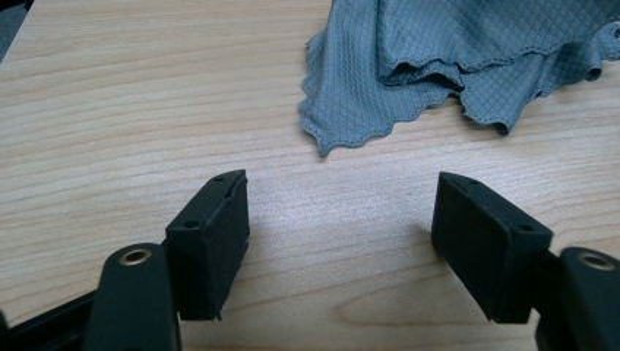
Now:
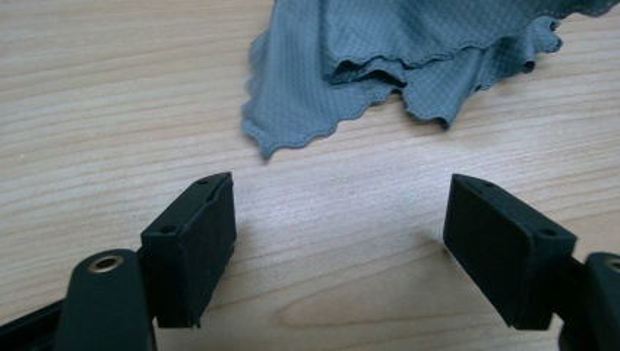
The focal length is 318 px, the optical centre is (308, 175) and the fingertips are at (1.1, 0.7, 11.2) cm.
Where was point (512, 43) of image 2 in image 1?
[575, 49]
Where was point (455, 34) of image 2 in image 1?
[517, 39]
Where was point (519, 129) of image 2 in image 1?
[582, 138]
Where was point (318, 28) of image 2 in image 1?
[374, 30]
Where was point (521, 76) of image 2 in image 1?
[584, 84]
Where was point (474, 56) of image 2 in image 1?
[536, 62]
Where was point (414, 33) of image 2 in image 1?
[472, 38]
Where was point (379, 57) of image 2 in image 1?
[437, 60]
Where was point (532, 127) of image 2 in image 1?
[596, 137]
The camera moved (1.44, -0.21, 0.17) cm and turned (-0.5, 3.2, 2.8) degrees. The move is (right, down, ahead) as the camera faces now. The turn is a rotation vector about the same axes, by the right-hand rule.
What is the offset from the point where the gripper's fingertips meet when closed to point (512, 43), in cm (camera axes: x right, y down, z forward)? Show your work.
Same point in image 1: (575, 49)
Lens distortion: small
Corrected for the turn = (575, 49) rotated by (0.5, -3.2, -2.8) degrees = (541, 39)
Parallax in x = 541 - 512 = 29 px
Pixels from centre = 541 - 308 = 233 px
Depth = (focal length · move right - pixels from centre · move ahead) / parallax = (318 · 1.44 - 233 · 0.17) / 29 = (457.92 - 39.61) / 29 = 418.31 / 29 = 14.4 cm
Right of the camera ≈ 9.4 cm
Down from the camera ≈ -6.1 cm
Offset = (right, down, depth) - fingertips = (9.4, -6.1, 14.4) - (1.1, 0.7, 11.2) = (8.3, -6.8, 3.2) cm
Between the fingers? no
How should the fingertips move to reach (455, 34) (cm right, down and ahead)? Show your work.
Same point in image 1: (517, 39)
Lens distortion: small
Corrected for the turn = (517, 39) rotated by (0.5, -3.2, -2.8) degrees = (487, 31)
Parallax in x = 487 - 455 = 32 px
Pixels from centre = 487 - 308 = 179 px
Depth = (focal length · move right - pixels from centre · move ahead) / parallax = (318 · 1.44 - 179 · 0.17) / 32 = (457.92 - 30.43) / 32 = 427.49 / 32 = 13.4 cm
Right of the camera = (x - centre x) · depth / focal length = (455 - 308) · 13.4 / 318 = 6.2 cm
Down from the camera = (y - centre y) · depth / focal length = (34 - 175) · 13.4 / 318 = -5.9 cm
Offset = (right, down, depth) - fingertips = (6.2, -5.9, 13.4) - (1.1, 0.7, 11.2) = (5.1, -6.6, 2.2) cm
Between the fingers? no
